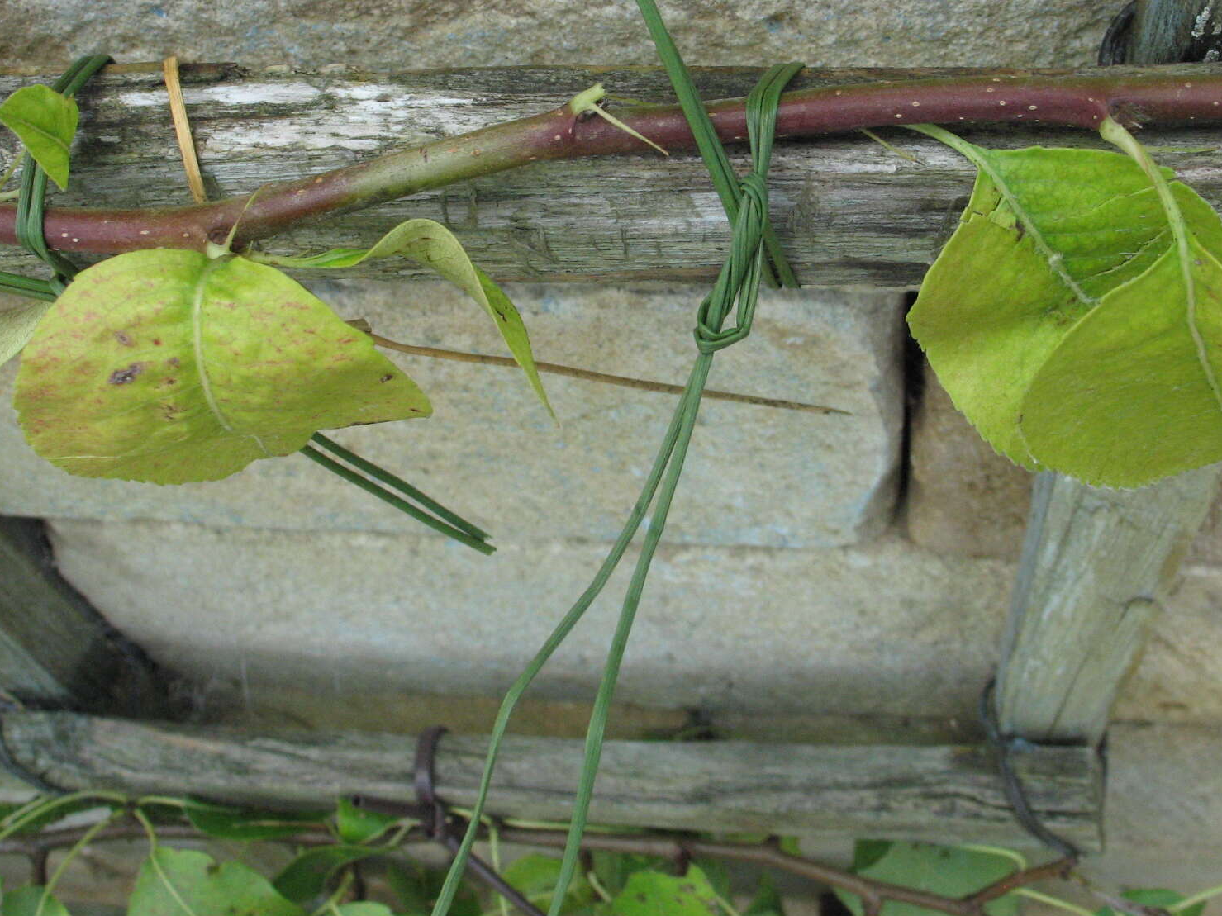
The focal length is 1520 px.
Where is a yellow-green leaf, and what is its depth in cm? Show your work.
Location: (196, 371)
Edge pixels: (20, 374), (395, 367)
Size in the image = √((395 - 20)² + (374 - 367)²) = 375 px
True size ≈ 7.0 cm
Depth = focal length × true size / size in the image = 1520 × 7.0 / 375 = 28.4 cm
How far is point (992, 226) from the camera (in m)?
0.28
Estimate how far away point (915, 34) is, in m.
0.36
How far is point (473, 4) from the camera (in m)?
0.36
